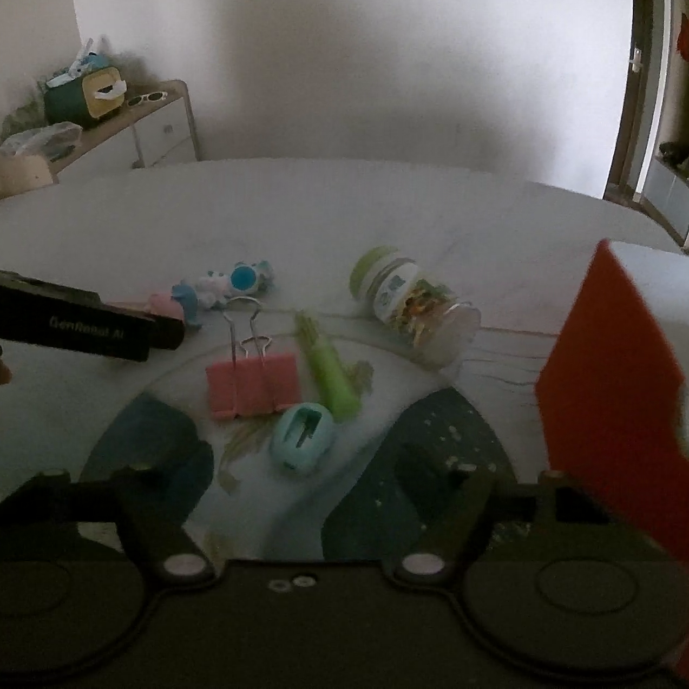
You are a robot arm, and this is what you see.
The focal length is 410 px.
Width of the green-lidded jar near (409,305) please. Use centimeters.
4 centimeters wide.
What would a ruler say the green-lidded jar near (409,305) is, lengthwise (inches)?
Somewhere around 3 inches.
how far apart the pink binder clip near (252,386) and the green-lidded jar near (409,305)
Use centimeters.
Looks like 10 centimeters.
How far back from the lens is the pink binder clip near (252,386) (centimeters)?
About 22 centimeters from the camera.
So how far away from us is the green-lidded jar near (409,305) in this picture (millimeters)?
It's roughly 225 millimeters from the lens.
